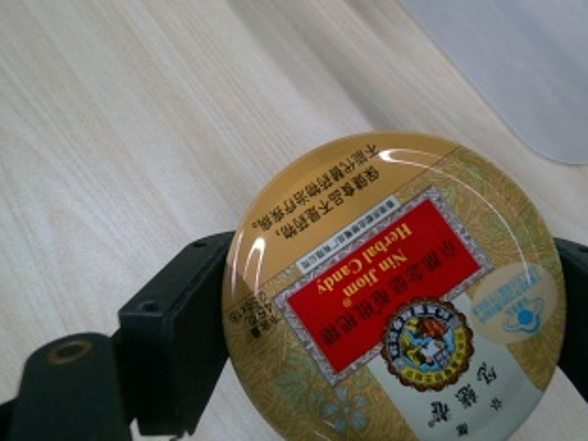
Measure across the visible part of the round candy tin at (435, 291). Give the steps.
Physical size ≈ 5.9 cm
Endpoints: (225, 291), (562, 291)
Size in the image = 562 - 225 = 337 px
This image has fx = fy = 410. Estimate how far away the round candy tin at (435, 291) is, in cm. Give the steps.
Depth = focal length · physical size / size in the image = 410 · 5.9 / 337 = 7.2 cm
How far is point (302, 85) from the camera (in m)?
0.173
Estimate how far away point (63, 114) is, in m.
0.168
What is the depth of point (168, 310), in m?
0.062
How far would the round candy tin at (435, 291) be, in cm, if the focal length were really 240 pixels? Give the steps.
Depth = focal length · physical size / size in the image = 240 · 5.9 / 337 = 4.2 cm
